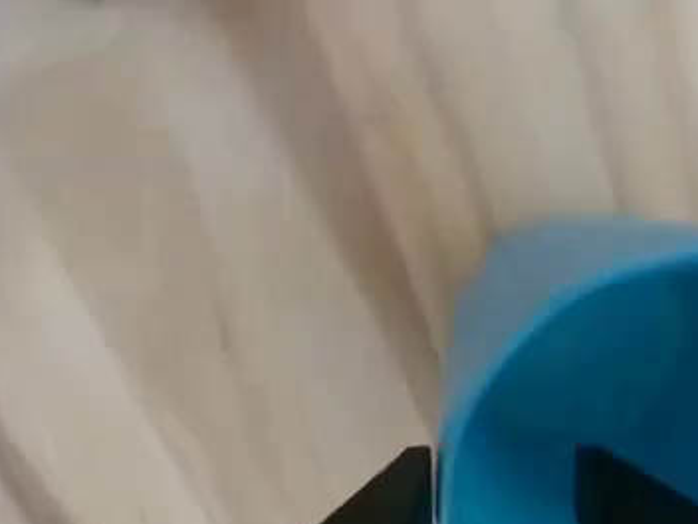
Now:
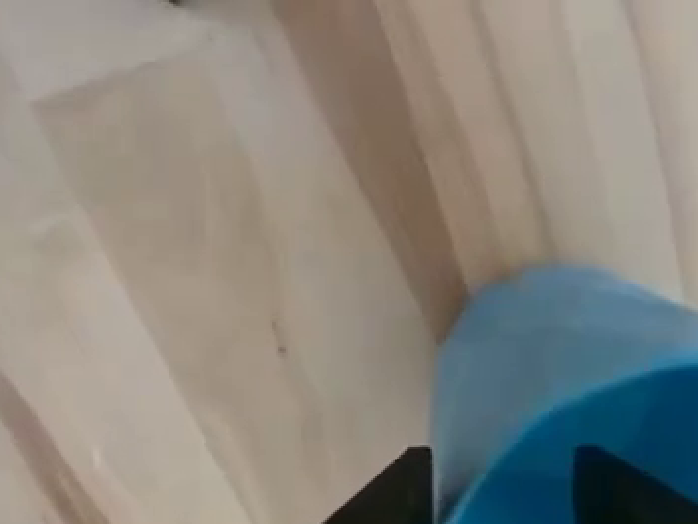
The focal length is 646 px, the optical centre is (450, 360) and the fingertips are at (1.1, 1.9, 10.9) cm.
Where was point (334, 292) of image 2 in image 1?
[277, 283]
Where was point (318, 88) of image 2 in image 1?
[246, 74]
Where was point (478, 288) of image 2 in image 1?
[420, 265]
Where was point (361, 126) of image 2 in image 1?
[291, 109]
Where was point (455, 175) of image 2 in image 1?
[387, 152]
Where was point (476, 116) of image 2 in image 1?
[404, 91]
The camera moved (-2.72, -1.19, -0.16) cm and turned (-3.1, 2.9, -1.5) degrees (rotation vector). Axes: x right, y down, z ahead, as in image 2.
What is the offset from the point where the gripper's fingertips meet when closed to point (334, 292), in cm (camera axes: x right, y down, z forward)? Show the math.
Same point in image 1: (277, 283)
Lens distortion: small
Without the rotation = (277, 283) rotated by (3.1, -2.9, 1.5) degrees = (242, 241)
Parallax in x = 242 - 334 = -92 px
Pixels from centre = 242 - 450 = -208 px
Depth = (focal length * move right - pixels from centre * move ahead) / parallax = (646 * (-2.72) - (-208) * (-0.16)) / (-92) = (-1757.12 - 33.28) / (-92) = -1790.4 / (-92) = 19.5 cm
Right of the camera = (x - centre x) * depth / focal length = (334 - 450) * 19.5 / 646 = -3.5 cm
Down from the camera = (y - centre y) * depth / focal length = (292 - 360) * 19.5 / 646 = -2.1 cm
Offset = (right, down, depth) - fingertips = (-3.5, -2.1, 19.5) - (1.1, 1.9, 10.9) = (-4.6, -4.0, 8.6) cm
Is that point where the fingertips would close? no
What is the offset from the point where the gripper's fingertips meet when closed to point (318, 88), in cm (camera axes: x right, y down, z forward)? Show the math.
Same point in image 1: (246, 74)
Lens distortion: small
Without the rotation = (246, 74) rotated by (3.1, -2.9, 1.5) degrees = (212, 20)
Parallax in x = 212 - 318 = -106 px
Pixels from centre = 212 - 450 = -238 px
Depth = (focal length * move right - pixels from centre * move ahead) / parallax = (646 * (-2.72) - (-238) * (-0.16)) / (-106) = (-1757.12 - 38.08) / (-106) = -1795.2 / (-106) = 16.9 cm
Right of the camera = (x - centre x) * depth / focal length = (318 - 450) * 16.9 / 646 = -3.5 cm
Down from the camera = (y - centre y) * depth / focal length = (88 - 360) * 16.9 / 646 = -7.1 cm
Offset = (right, down, depth) - fingertips = (-3.5, -7.1, 16.9) - (1.1, 1.9, 10.9) = (-4.6, -9.0, 6.0) cm
Is that point where the fingertips would close? no
